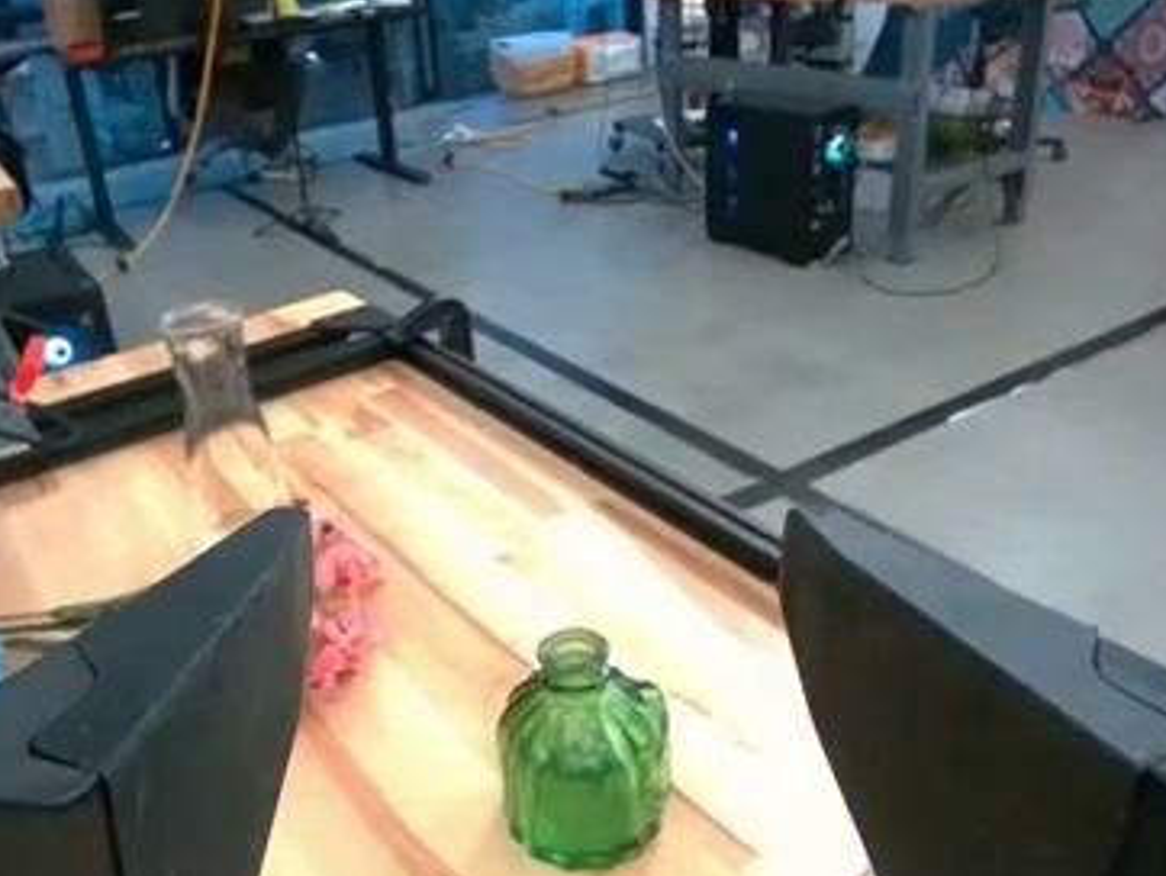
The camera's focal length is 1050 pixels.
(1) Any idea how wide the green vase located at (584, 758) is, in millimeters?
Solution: 63 millimeters.
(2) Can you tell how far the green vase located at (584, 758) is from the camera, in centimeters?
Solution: 37.2 centimeters.
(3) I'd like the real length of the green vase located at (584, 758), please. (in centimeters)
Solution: 9.0 centimeters.
